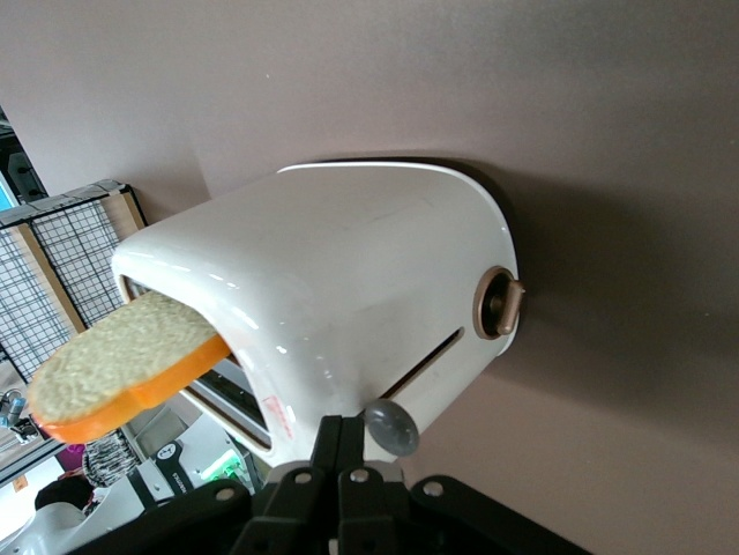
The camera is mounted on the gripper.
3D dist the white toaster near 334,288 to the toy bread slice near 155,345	11 cm
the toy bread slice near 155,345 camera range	23 cm
